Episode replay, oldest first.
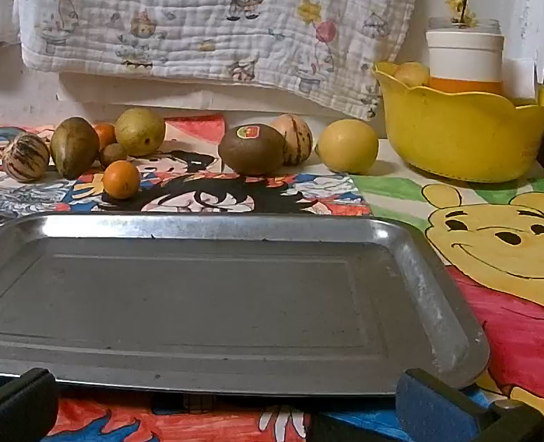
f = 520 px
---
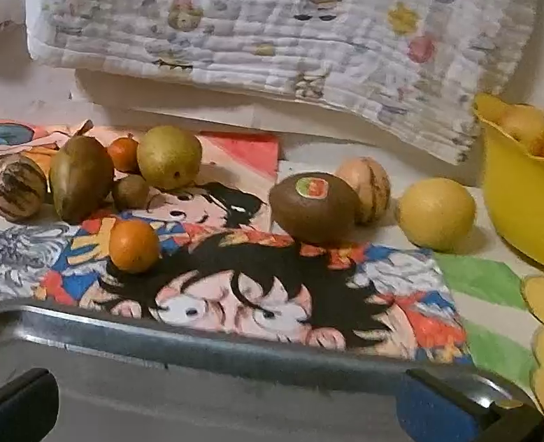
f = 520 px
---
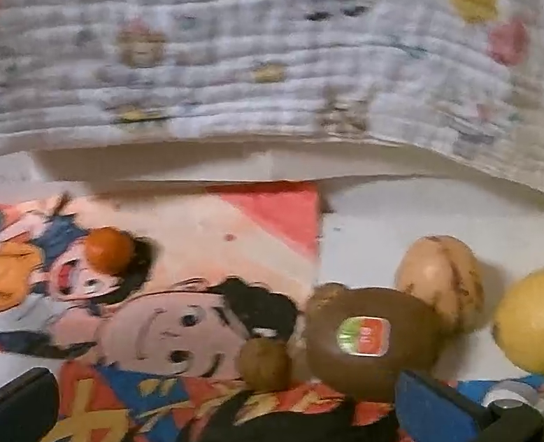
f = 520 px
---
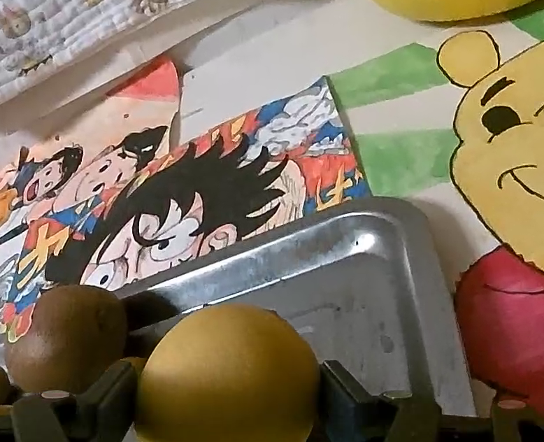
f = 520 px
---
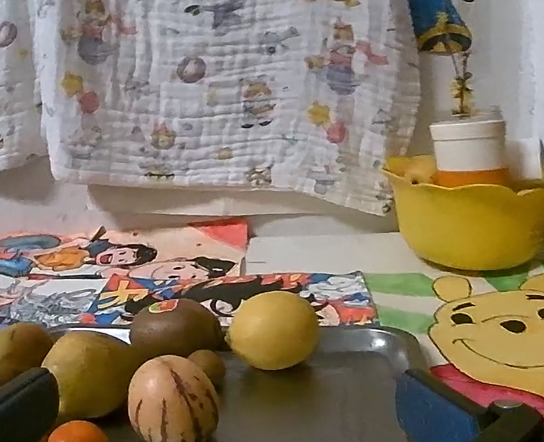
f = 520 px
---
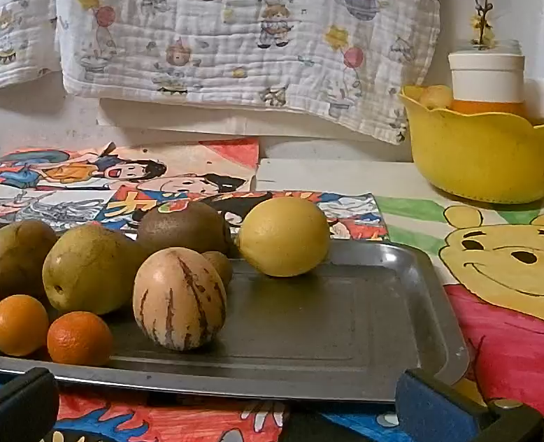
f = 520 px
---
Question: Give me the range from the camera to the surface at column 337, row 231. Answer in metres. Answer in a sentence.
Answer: From the viewpoint of this photo, the surface at column 337, row 231 is 0.449 metres away.

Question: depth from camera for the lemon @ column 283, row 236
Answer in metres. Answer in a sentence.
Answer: The z-distance from the camera to the lemon @ column 283, row 236 is 0.336 metres.

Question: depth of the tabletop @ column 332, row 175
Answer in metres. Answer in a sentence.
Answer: The picture puts the tabletop @ column 332, row 175 at a depth of 0.603 metres.

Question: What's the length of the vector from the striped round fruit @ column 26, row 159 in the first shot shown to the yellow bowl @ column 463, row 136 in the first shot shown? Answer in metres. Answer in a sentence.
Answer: The estimated distance from the yellow bowl @ column 463, row 136 in the first shot shown to the striped round fruit @ column 26, row 159 in the first shot shown is 0.414 metres.

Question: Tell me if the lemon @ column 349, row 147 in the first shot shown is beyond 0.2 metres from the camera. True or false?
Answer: True.

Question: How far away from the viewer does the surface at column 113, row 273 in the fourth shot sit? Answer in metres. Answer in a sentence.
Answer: The picture puts the surface at column 113, row 273 in the fourth shot at a depth of 0.302 metres.

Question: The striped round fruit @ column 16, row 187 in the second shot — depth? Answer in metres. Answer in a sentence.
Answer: Seen from the camera, the striped round fruit @ column 16, row 187 in the second shot lies at a depth of 0.344 metres.

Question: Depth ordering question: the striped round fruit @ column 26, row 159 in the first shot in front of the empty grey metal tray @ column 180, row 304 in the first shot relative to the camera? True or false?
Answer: False.

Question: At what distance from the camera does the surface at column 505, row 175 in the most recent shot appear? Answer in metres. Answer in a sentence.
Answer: Seen from the camera, the surface at column 505, row 175 in the most recent shot lies at a depth of 0.469 metres.

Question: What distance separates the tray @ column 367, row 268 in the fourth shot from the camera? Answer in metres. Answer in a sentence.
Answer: The distance from the camera to the tray @ column 367, row 268 in the fourth shot is 0.204 metres.

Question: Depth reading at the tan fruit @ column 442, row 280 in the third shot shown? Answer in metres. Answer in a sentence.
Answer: The tan fruit @ column 442, row 280 in the third shot shown lies at roughly 0.253 metres from the camera.

